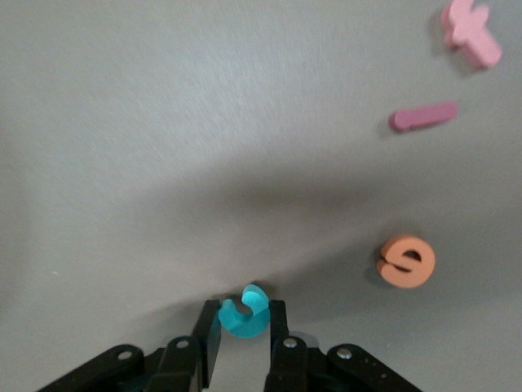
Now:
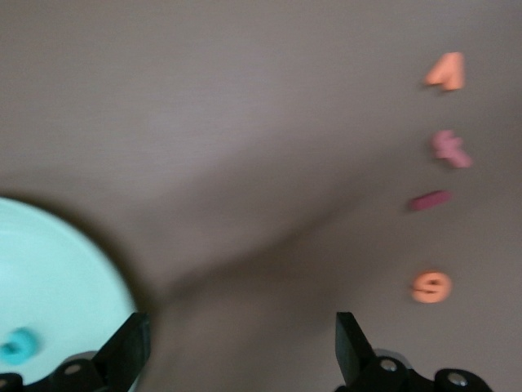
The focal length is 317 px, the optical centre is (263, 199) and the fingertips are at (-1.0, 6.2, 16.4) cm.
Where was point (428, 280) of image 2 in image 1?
[404, 250]
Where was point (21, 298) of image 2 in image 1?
out of view
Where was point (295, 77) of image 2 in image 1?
out of view
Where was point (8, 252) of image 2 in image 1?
out of view
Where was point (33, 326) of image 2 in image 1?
out of view
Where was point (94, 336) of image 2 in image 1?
out of view
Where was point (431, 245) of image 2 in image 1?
[417, 194]
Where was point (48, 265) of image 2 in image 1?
out of view
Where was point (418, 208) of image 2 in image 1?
[404, 129]
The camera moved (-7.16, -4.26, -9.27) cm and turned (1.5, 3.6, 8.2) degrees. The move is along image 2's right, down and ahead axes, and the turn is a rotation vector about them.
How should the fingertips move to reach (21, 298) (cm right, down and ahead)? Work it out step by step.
In image 1: out of view, so can't triangulate
Depth ~ 21.7 cm
Right of the camera ~ -16.8 cm
Down from the camera ~ 6.8 cm
Offset = (right, down, depth) - fingertips = (-16.8, 6.8, 21.7) - (-1.0, 6.2, 16.4) = (-15.8, 0.6, 5.3) cm
Between the fingers? no
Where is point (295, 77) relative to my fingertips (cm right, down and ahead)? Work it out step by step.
In image 1: out of view, so can't triangulate
Depth ~ 22.0 cm
Right of the camera = (x - centre x) * depth / focal length = (295 - 263) * 22.0 / 317 = 2.2 cm
Down from the camera = (y - centre y) * depth / focal length = (77 - 199) * 22.0 / 317 = -8.5 cm
Offset = (right, down, depth) - fingertips = (2.2, -8.5, 22.0) - (-1.0, 6.2, 16.4) = (3.2, -14.7, 5.6) cm
Between the fingers? no
